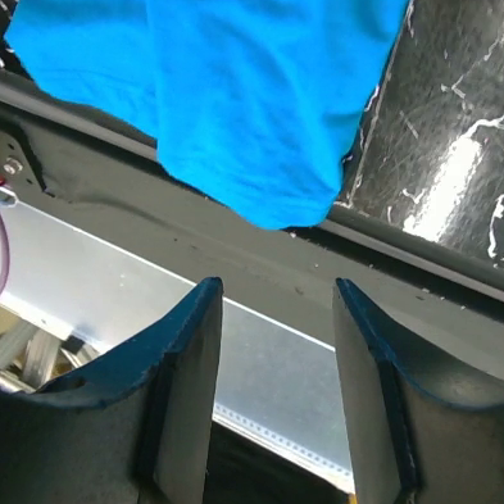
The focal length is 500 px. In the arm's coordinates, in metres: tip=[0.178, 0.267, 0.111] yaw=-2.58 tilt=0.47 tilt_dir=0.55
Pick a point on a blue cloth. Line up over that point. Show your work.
Blue cloth: pixel (232, 31)
Going straight down, the gripper lands at: (390, 98)
Error right in the image ≈ -0.062 m
Error up in the image ≈ 0.026 m
Image right, in the arm's axes = (cos(yaw), sin(yaw)) = (cos(-2.58), sin(-2.58)) = (-0.846, -0.533)
Image up, in the arm's axes = (-sin(yaw), cos(yaw)) = (0.533, -0.846)
Move = error right × image right + error up × image up = -0.062 × (-0.846, -0.533) + 0.026 × (0.533, -0.846) = (0.066, 0.011) m
Target = tip + move = (0.178, 0.267) + (0.066, 0.011) = (0.244, 0.278) m
Distance to move = √(0.066² + 0.011²) = 0.067 m
Lined up to begin with (within 0.02 m)? 0.067 ≥ 0.02, so no
